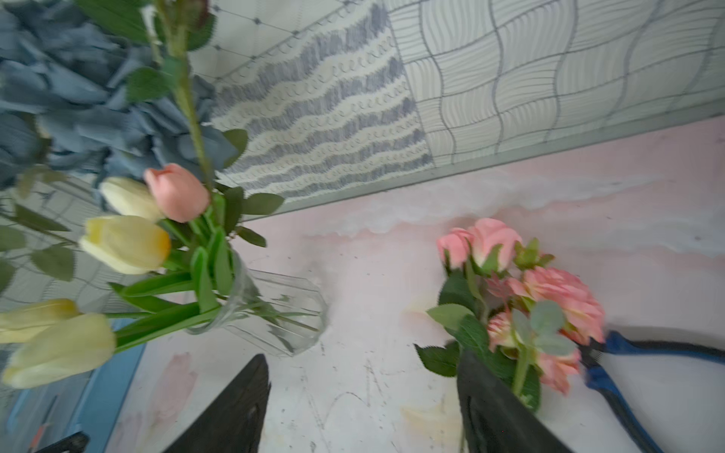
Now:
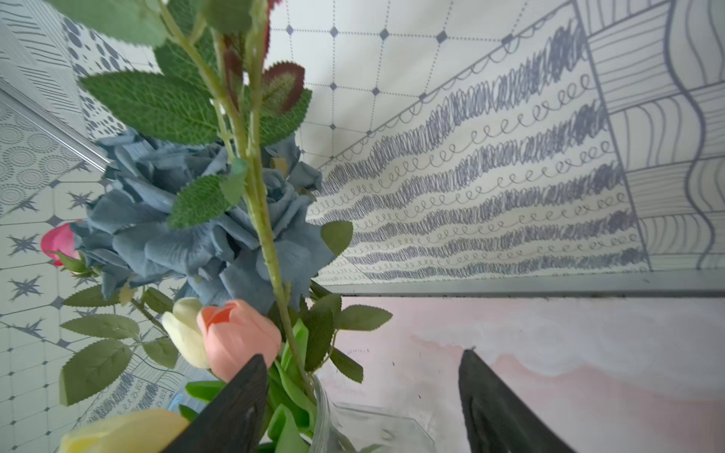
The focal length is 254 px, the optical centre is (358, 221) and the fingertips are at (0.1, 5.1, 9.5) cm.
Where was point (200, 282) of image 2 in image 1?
[132, 159]
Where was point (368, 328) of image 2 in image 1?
[263, 212]
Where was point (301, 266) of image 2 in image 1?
[213, 152]
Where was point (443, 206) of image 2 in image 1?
[318, 127]
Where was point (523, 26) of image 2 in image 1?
out of view
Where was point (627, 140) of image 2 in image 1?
[413, 82]
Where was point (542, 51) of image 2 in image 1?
[366, 16]
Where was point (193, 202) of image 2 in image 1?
[140, 83]
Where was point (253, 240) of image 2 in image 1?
[176, 127]
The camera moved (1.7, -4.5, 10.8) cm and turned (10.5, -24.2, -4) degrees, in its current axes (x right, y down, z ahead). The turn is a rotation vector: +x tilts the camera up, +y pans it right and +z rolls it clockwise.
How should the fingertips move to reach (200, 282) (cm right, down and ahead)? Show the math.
Match in image 1: (132, 159)
Lens distortion: small
Corrected for the turn = (132, 159) rotated by (-10.5, 24.2, 4) degrees = (283, 207)
Parallax in x = 283 - 200 = 83 px
Pixels from centre = 283 - 358 = -75 px
Depth = (focal length * move right - pixels from centre * move ahead) / parallax = (254 * 1.7 - (-75) * 10.8) / 83 = (431.8 - (-810)) / 83 = 1241.8 / 83 = 15.0 cm
Right of the camera ≈ -9.4 cm
Down from the camera ≈ 3.3 cm
Offset = (right, down, depth) - fingertips = (-9.4, 3.3, 15.0) - (0.1, 5.1, 9.5) = (-9.5, -1.8, 5.5) cm
Between the fingers? no
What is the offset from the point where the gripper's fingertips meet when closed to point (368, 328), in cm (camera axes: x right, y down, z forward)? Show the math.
Match in image 1: (263, 212)
Lens distortion: small, but non-square pixels can throw off triangulation
Depth by eye ≈ 23.7 cm
Right of the camera ≈ 0.9 cm
Down from the camera ≈ 9.3 cm
Offset = (right, down, depth) - fingertips = (0.9, 9.3, 23.7) - (0.1, 5.1, 9.5) = (0.8, 4.2, 14.2) cm
Between the fingers? no
